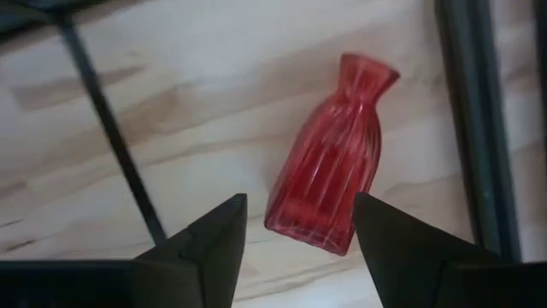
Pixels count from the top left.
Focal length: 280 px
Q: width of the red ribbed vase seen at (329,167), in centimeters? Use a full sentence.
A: The real-world width of the red ribbed vase seen at (329,167) is close to 5.0cm.
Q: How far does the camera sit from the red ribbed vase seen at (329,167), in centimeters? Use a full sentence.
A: The red ribbed vase seen at (329,167) has a depth from the camera of 15.7cm.
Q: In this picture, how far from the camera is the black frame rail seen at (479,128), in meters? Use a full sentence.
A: The black frame rail seen at (479,128) sits 0.174m from the camera.
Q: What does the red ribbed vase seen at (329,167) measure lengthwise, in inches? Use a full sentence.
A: End to end, the red ribbed vase seen at (329,167) spans about 4.4in.
